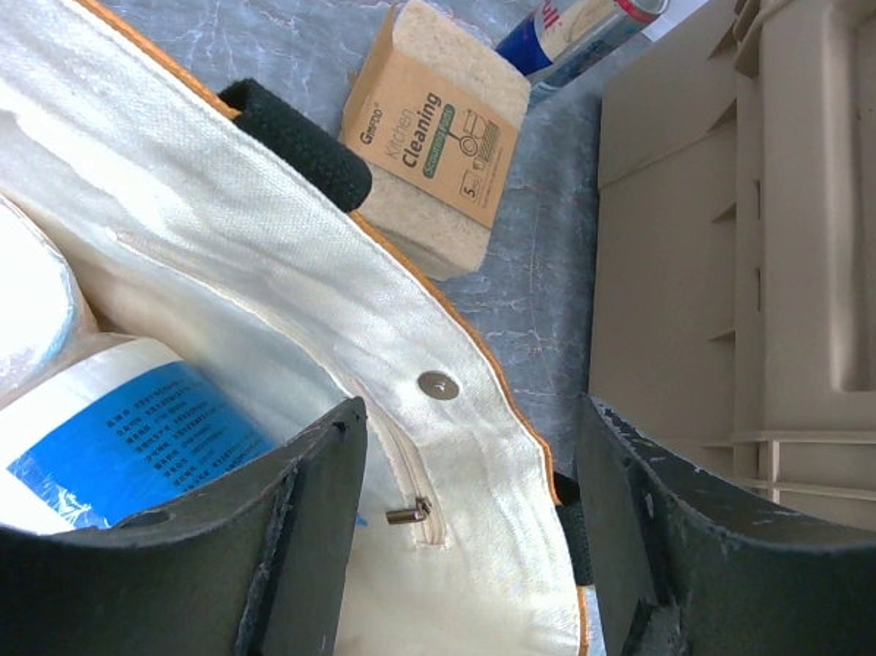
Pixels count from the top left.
Where is the drink can located at <580, 22> left-right relative to the gripper fingers, and how far?
(A) left by 7 centimetres
(B) right by 7 centimetres
B
Distance from the jaw tips to the yellow-cream cloth bag located at <199, 245> along the approach axis?
(A) 3 centimetres
(B) 5 centimetres
(C) 1 centimetre
(D) 9 centimetres
A
Verify: TCP axis passes within 3.4 centimetres of the yellow-cream cloth bag located at <199, 245>.
(A) Yes
(B) No
B
Along the gripper's forward direction, how far do the fingertips have left to the drink can located at <580, 22>?
(A) 30 centimetres
(B) 57 centimetres
A
